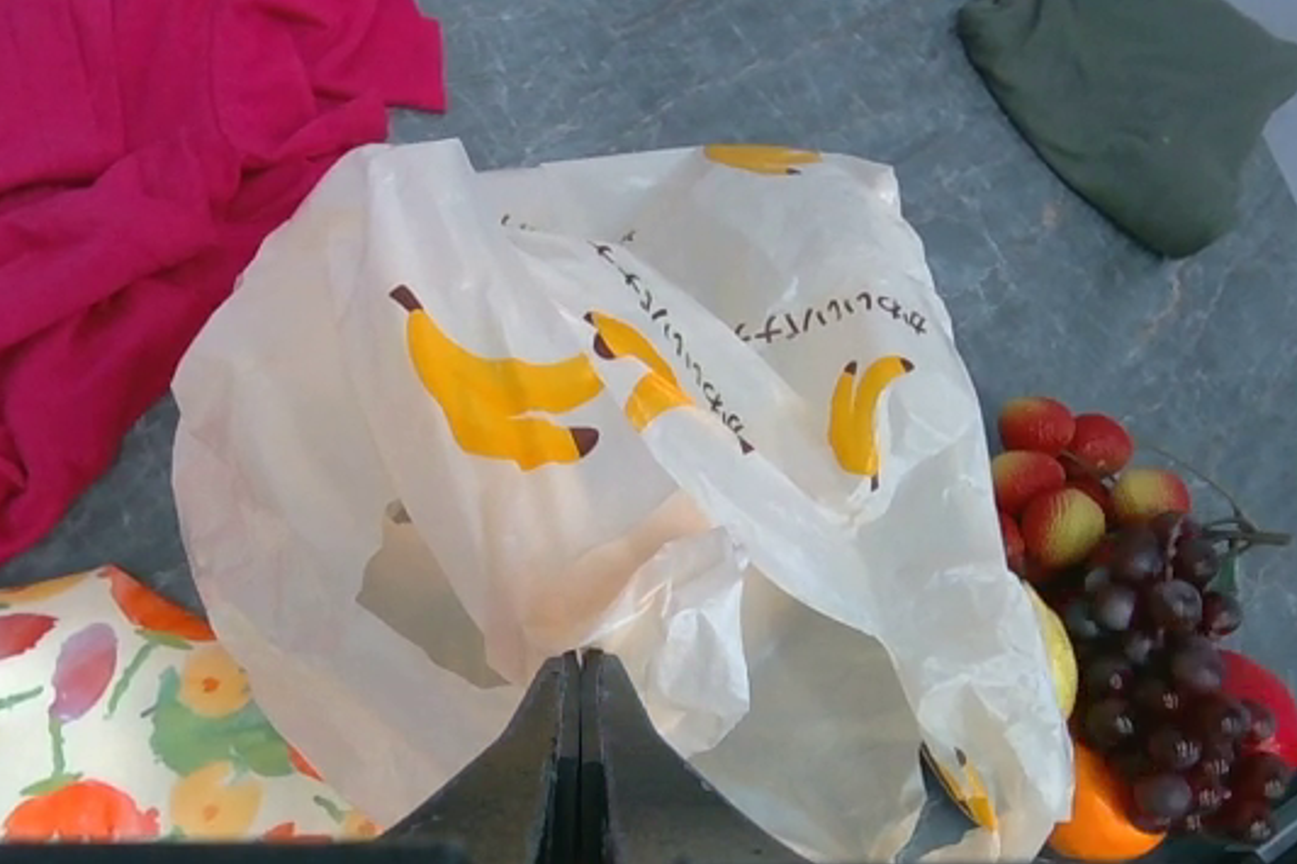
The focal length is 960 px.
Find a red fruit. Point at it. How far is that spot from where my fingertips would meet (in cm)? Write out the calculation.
Where the fingertips would meet: at (582, 675), depth ≈ 14.9 cm
Red fruit: at (1062, 522), depth ≈ 44.7 cm
Ahead = object depth − fingertip depth = 44.7 − 14.9 = 29.8 cm
Right of the fingertips ≈ 22.3 cm
Down from the fingertips ≈ -3.5 cm
Total distance = √(ahead² + right² + down²) = √(29.8² + 22.3² + (-3.5)²) = 37.4 cm
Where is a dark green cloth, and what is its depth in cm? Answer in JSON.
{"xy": [1144, 88], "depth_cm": 63.2}
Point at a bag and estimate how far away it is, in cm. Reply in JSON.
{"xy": [694, 526], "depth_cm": 17.6}
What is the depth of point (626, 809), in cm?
8.7
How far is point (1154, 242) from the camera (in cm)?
62.9
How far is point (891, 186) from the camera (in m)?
0.421
